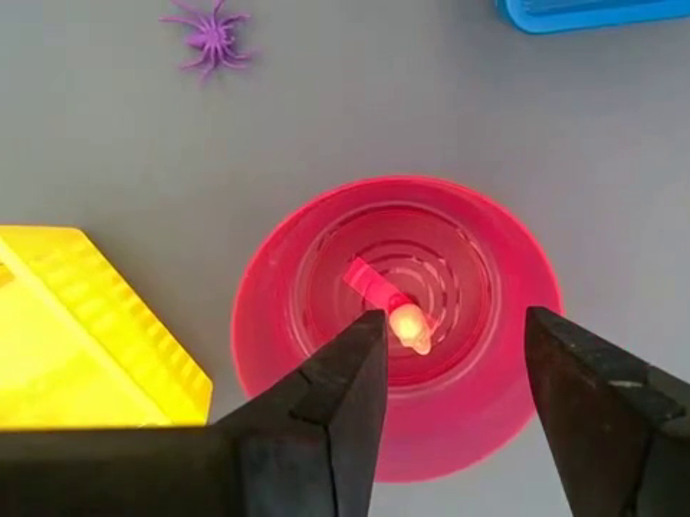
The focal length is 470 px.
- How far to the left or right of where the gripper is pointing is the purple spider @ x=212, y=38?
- 0.085 meters to the left, approximately.
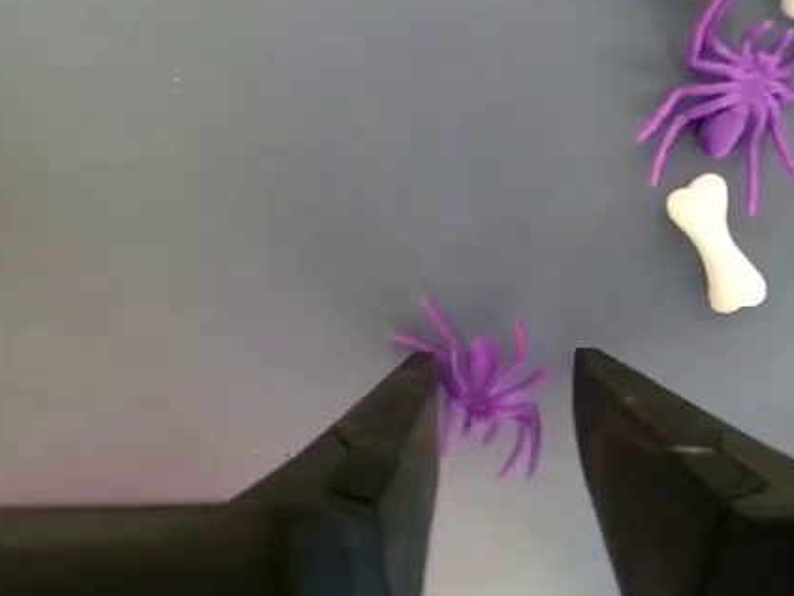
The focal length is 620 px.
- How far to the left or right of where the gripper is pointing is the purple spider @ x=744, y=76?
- 0.035 meters to the right, approximately.
